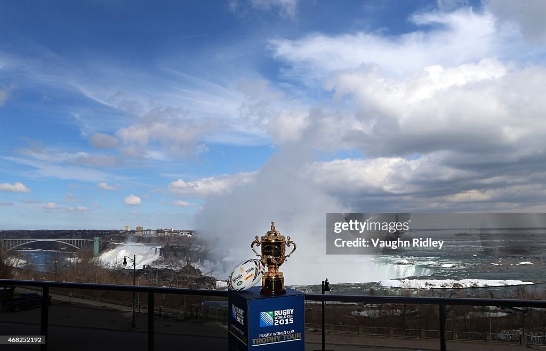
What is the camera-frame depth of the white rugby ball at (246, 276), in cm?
222.5
